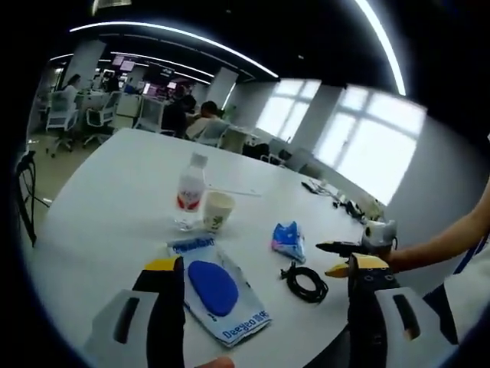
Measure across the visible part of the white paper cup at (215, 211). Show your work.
True span ≈ 5.7 cm
Opposite edges: (204, 208), (228, 216)
Apparent span = sqrt((228 - 204)^2 + (216 - 208)^2) = 25 px
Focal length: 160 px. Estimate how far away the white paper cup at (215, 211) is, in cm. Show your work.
Depth = focal length * true span / apparent span = 160 * 5.7 / 25 = 36.5 cm
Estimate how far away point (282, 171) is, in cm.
135.9
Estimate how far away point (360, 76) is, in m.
2.151
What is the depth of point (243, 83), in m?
5.601
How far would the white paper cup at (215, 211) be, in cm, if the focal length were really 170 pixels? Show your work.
Depth = focal length * true span / apparent span = 170 * 5.7 / 25 = 38.8 cm
